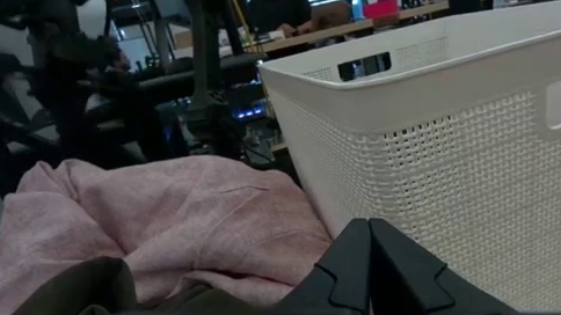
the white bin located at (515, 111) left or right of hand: right
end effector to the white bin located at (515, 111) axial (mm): 92
